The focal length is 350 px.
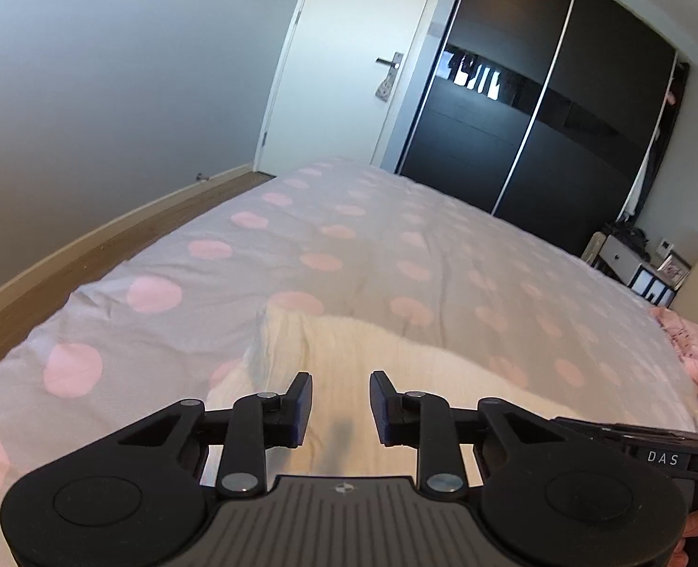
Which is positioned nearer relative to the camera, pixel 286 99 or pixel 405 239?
pixel 405 239

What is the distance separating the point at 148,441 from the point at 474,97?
2344 millimetres

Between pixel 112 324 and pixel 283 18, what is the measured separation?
2199 millimetres

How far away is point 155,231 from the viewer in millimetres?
1431

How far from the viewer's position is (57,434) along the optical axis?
204 millimetres

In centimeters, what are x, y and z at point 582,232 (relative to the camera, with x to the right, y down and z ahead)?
(162.3, -36.7, 203.3)

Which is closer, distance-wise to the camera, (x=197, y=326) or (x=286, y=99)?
(x=197, y=326)

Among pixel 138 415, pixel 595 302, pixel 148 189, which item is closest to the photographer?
pixel 138 415

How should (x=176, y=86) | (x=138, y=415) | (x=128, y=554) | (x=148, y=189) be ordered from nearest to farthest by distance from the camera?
(x=128, y=554), (x=138, y=415), (x=176, y=86), (x=148, y=189)

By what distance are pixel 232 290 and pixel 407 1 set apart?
218.2cm

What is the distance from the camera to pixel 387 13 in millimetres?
1698

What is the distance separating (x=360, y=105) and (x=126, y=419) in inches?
86.14

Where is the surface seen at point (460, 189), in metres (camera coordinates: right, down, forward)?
(0.729, -0.619, 2.170)

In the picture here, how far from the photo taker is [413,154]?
7.049 feet

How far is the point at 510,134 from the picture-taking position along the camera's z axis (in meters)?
1.933

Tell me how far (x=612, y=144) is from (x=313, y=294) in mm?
2409

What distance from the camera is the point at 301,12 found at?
1.778 metres

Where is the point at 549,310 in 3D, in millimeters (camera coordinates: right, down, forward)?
(476, 60, 736)

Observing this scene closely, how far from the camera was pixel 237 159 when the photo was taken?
6.869 ft

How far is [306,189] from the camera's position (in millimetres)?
888

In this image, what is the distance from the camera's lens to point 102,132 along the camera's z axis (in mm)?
979

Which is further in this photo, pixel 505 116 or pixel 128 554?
pixel 505 116

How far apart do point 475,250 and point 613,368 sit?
0.475 metres
